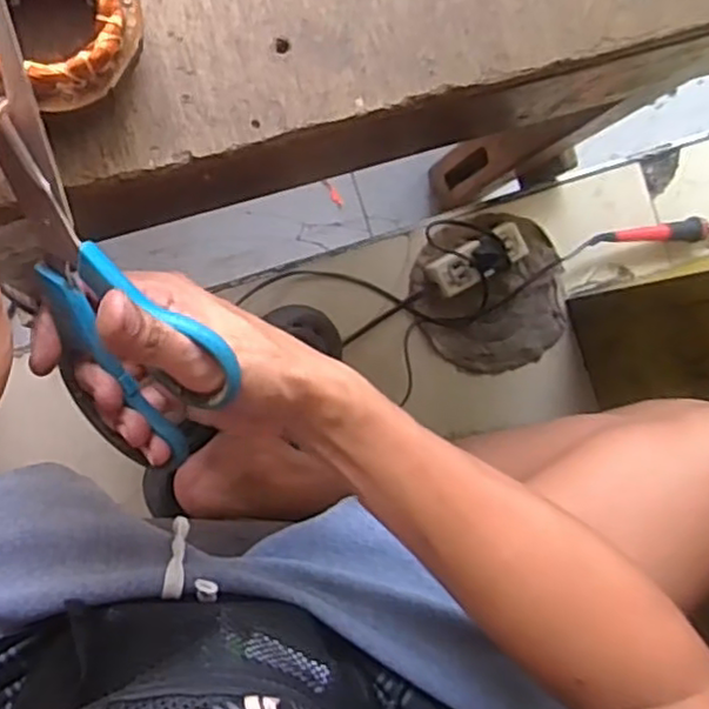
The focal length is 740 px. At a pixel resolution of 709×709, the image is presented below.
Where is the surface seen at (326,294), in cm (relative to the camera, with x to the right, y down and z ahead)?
(-3.5, -7.0, 85.6)

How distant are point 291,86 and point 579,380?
0.67 meters

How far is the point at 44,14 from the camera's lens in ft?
1.05

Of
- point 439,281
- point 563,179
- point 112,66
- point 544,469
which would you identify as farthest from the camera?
point 563,179

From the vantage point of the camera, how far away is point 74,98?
0.30m

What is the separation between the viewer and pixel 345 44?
35.5 cm

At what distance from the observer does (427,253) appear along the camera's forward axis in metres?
0.88

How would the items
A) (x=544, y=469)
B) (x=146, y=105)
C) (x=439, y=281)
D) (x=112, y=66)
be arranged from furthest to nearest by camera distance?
(x=439, y=281) > (x=544, y=469) > (x=146, y=105) > (x=112, y=66)

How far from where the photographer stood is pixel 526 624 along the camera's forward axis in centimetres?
36.6

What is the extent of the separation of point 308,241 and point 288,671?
0.69 meters

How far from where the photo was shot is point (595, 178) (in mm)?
949

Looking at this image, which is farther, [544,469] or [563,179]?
[563,179]

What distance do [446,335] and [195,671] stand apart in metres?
0.56

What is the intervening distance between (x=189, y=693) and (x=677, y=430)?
35.4 cm

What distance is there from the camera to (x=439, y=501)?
366mm

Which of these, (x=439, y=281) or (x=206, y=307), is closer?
(x=206, y=307)

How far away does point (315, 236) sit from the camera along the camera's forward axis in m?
1.02

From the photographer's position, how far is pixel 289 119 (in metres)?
0.35

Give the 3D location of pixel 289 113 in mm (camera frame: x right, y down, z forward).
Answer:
(-31, -114, 346)

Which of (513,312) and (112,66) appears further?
(513,312)

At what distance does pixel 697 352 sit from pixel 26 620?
635 millimetres

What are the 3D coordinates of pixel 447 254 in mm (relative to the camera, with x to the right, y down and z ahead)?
(105, -116, 873)

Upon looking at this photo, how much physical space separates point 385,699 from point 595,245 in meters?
0.62
